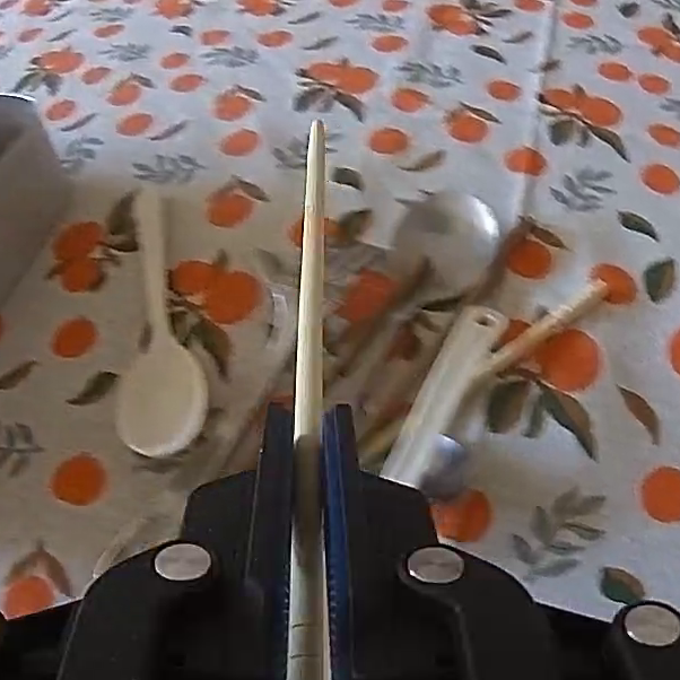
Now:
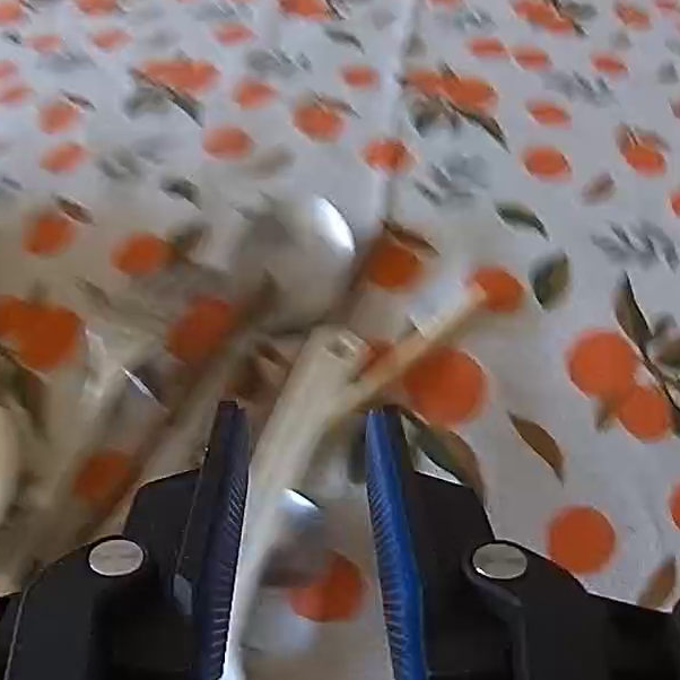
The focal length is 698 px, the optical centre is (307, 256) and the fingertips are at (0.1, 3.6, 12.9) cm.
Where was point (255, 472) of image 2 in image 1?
[412, 420]
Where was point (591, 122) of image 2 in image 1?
out of view
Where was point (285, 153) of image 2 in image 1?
[438, 152]
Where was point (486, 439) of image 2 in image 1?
[598, 405]
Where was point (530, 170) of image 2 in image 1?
[647, 183]
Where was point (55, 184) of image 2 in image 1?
[232, 165]
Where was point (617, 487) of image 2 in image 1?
out of view
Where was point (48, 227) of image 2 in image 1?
[228, 202]
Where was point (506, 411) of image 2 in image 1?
[616, 384]
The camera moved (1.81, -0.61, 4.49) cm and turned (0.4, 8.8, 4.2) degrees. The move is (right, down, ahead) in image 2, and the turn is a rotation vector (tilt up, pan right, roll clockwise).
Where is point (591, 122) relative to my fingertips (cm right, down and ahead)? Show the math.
Same point in image 1: out of view, so can't triangulate
Depth by eye ≈ 30.2 cm
Right of the camera ≈ 13.3 cm
Down from the camera ≈ -6.2 cm
Offset = (right, down, depth) - fingertips = (13.3, -6.2, 30.2) - (0.1, 3.6, 12.9) = (13.2, -9.8, 17.3) cm
Between the fingers? no
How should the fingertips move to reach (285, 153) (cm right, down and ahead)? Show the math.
Same point in image 1: (438, 152)
Lens distortion: too large to triangulate
Depth by eye ≈ 29.6 cm
Right of the camera = (x - centre x) * depth / focal length = (285 - 307) * 29.6 / 698 = -0.9 cm
Down from the camera = (y - centre y) * depth / focal length = (153 - 256) * 29.6 / 698 = -4.4 cm
Offset = (right, down, depth) - fingertips = (-0.9, -4.4, 29.6) - (0.1, 3.6, 12.9) = (-1.0, -8.0, 16.7) cm
Between the fingers? no
